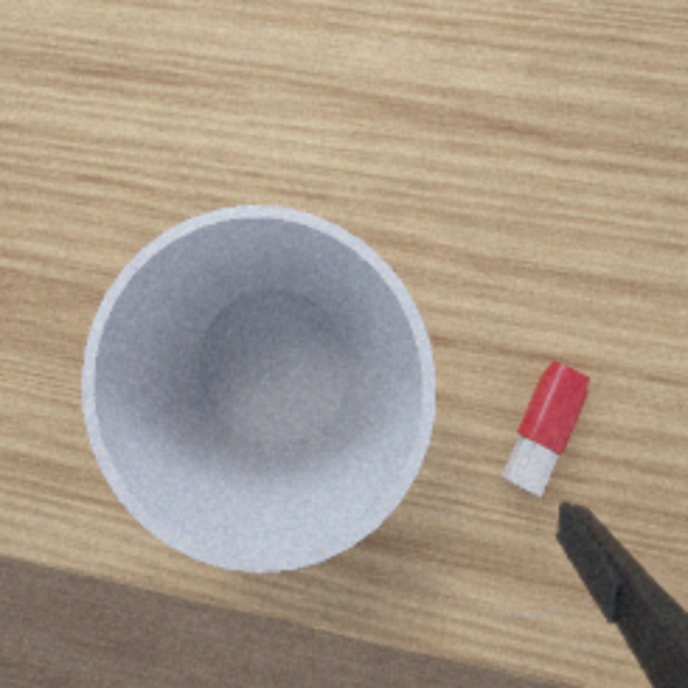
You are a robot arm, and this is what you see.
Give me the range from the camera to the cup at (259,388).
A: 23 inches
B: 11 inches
B
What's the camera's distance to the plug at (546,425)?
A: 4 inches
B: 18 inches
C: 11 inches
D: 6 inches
C
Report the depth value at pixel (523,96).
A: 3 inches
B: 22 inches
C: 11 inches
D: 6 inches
C
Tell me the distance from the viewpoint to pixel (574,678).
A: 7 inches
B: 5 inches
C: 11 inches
C
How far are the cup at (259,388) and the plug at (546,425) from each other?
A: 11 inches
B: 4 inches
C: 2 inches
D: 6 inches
B
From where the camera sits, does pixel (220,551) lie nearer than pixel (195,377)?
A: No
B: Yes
B
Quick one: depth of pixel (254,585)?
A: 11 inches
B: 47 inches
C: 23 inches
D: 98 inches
A
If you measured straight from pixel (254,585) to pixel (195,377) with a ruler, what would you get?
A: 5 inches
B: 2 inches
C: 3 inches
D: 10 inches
C
